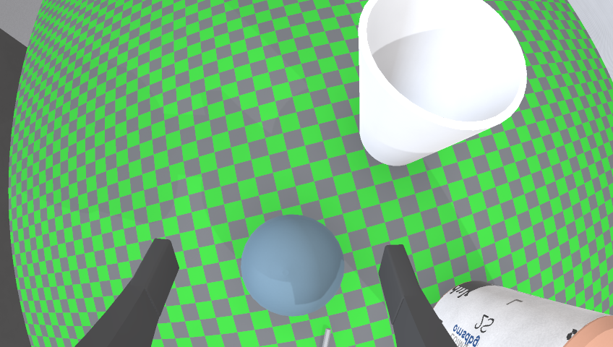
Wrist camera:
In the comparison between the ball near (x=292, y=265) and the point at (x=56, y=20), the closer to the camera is the ball near (x=292, y=265).
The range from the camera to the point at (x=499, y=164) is 188 mm.
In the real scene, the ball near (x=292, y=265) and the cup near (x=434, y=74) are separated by 130 mm, point to point.
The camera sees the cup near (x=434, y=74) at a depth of 155 mm.
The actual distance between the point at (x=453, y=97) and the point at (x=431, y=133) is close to 69 mm.
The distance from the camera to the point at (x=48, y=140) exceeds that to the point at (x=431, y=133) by 121 mm.
